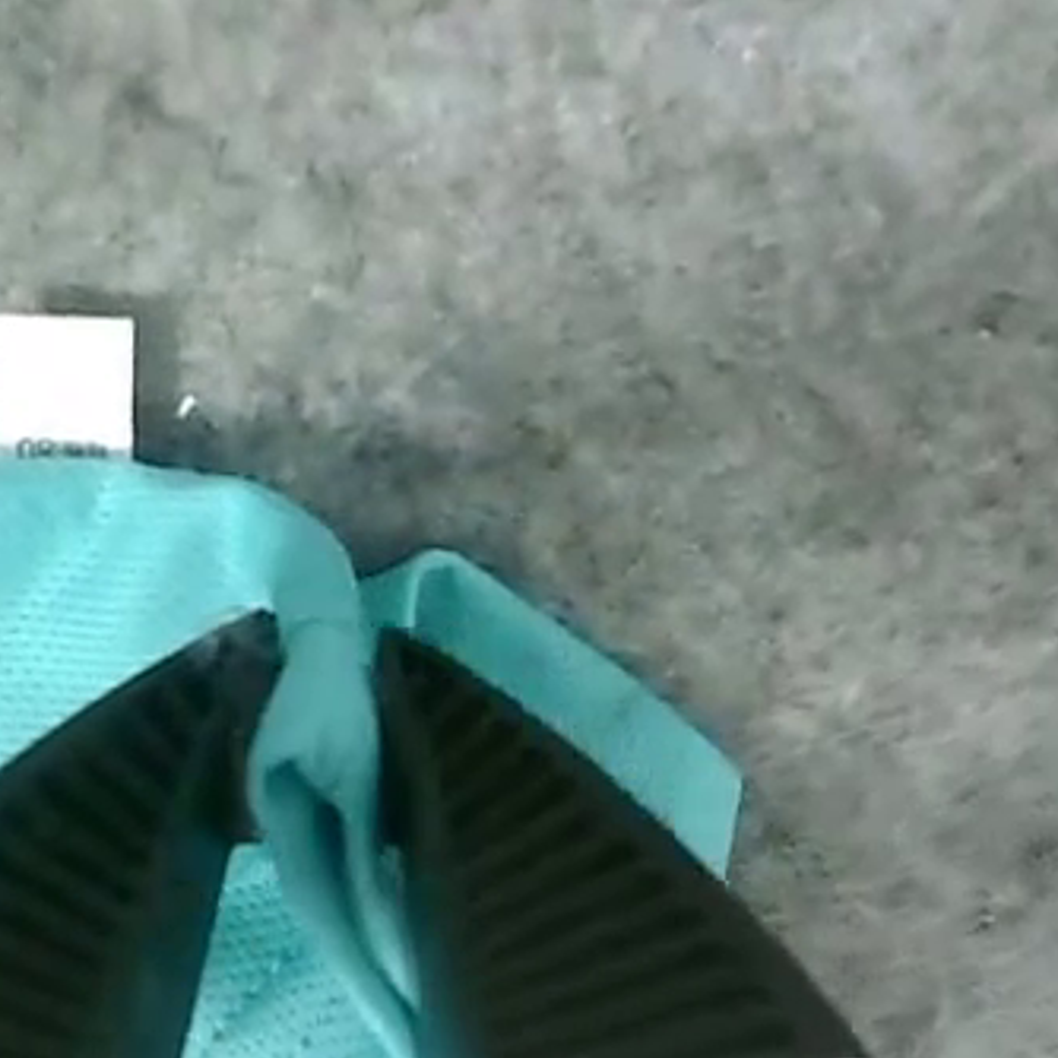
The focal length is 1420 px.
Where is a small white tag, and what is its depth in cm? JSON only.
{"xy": [58, 388], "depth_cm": 13.5}
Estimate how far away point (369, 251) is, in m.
0.131
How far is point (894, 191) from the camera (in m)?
0.126
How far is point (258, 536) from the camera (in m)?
0.130
